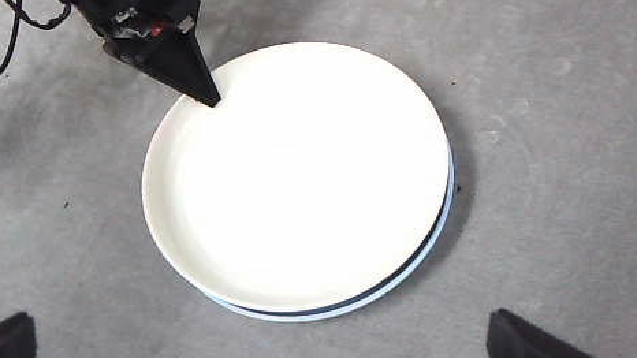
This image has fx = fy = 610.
Question: For a two-finger grasp, how wide is the white plate seen at (291, 194), in inches? Tell me briefly.
Answer: About 8.0 in across.

Question: In this picture, how far from the camera is the white plate seen at (291, 194), in inches? Tell me briefly.
Answer: Roughly 17.1 in.

